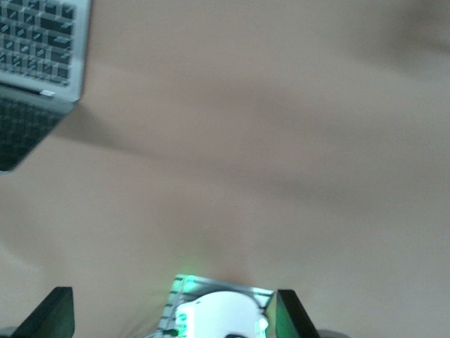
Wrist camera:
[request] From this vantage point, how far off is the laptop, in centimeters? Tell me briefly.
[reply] Depth: 41.4 cm.
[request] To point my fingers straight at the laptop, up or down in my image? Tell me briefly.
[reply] Up, in the camera frame.
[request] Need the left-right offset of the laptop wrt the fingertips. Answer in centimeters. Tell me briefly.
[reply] Approximately 22.9 cm left.
